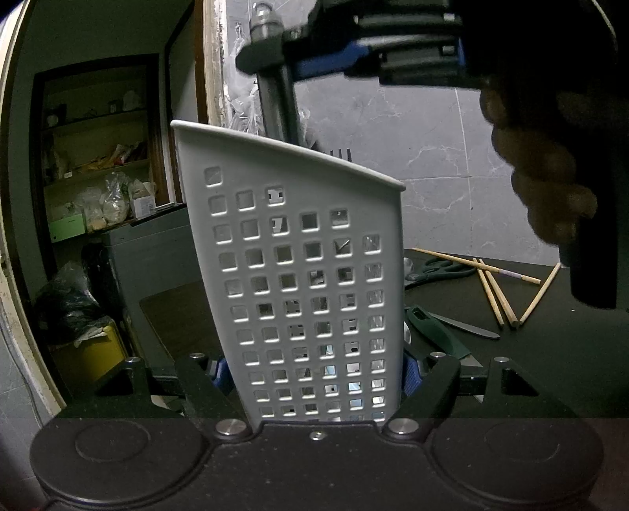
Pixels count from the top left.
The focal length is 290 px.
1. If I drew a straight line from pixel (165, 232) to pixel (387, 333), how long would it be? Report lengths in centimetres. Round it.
They're about 114 centimetres apart.
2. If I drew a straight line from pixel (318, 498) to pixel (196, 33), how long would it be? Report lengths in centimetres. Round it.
They're about 119 centimetres apart.
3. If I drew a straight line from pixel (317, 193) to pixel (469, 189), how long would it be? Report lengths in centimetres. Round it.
They're about 47 centimetres apart.
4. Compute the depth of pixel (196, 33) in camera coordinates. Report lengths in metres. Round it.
About 0.72 metres.
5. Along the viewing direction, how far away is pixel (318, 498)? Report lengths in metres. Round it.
Somewhere near 0.04 metres.
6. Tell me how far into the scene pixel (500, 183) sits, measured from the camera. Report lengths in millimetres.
406 millimetres or so.
